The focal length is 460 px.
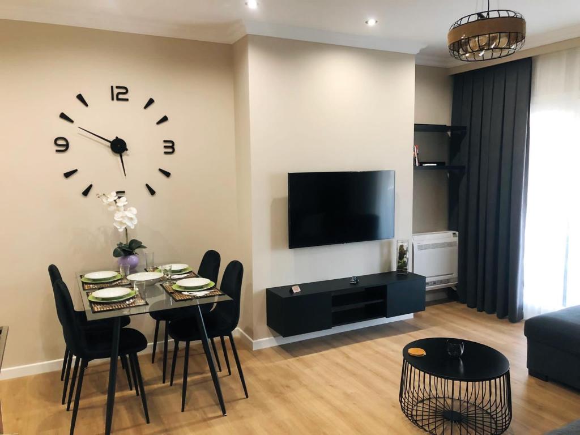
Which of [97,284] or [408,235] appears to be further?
[408,235]

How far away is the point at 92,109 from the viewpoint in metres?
3.64

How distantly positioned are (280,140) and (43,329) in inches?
95.2

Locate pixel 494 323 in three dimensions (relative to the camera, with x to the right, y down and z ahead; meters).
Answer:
(2.05, 1.06, 4.65)

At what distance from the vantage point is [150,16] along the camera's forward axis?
355 centimetres

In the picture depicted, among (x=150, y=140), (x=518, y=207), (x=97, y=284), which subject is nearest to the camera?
(x=97, y=284)

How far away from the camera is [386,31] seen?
4062 millimetres

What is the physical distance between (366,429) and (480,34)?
2.27m

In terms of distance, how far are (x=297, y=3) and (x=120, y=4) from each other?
4.12ft

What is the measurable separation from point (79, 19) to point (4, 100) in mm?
818

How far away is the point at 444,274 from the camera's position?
202 inches

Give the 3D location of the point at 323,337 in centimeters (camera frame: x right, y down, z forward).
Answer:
(31, 111, 428)

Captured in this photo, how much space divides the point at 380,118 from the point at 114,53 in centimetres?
240

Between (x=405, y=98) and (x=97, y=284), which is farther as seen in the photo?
(x=405, y=98)

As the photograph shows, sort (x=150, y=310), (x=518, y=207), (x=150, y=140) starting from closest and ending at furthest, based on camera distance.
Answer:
(x=150, y=310), (x=150, y=140), (x=518, y=207)

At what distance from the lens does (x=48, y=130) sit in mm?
3520

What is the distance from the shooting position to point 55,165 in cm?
356

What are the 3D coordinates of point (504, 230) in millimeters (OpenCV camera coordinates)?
(2189, 136, 4746)

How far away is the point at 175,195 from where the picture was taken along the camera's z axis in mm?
4004

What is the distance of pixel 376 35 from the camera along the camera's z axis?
4.20m

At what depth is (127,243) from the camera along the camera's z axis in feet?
12.2

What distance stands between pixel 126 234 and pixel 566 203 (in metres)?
3.91
